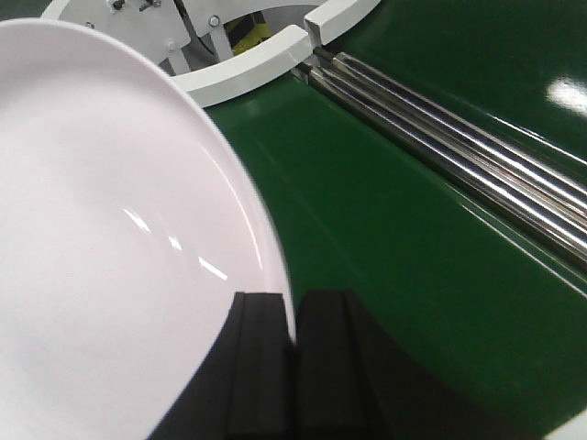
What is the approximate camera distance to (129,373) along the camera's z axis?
154 mm

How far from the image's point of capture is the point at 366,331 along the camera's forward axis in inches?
3.62

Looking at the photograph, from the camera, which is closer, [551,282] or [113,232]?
[113,232]

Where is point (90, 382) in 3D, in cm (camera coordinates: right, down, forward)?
(-7.0, 6.1, 15.8)

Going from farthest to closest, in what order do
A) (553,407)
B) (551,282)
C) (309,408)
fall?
(551,282)
(553,407)
(309,408)

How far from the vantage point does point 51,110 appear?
157 mm

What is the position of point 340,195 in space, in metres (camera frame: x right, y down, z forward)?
(0.049, -0.011, 0.473)

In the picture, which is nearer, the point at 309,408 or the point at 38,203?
the point at 309,408

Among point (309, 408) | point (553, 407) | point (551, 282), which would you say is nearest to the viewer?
point (309, 408)

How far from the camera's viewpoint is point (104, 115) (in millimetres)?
152

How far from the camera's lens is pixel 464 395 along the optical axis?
33.9 centimetres

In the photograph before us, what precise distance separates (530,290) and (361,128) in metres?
0.248

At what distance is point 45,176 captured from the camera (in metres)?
0.163

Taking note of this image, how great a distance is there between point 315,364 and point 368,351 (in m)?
0.010

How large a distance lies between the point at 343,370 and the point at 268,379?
0.014m

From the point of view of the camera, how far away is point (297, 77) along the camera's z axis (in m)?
0.609

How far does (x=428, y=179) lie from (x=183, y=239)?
0.358m

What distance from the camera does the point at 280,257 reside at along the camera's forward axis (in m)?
0.138

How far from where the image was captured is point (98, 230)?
160mm

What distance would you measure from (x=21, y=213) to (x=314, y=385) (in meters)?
0.134

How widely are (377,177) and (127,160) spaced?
1.163 feet

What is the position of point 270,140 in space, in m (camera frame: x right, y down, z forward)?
(-0.029, -0.080, 0.546)

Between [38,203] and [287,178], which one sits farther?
[287,178]
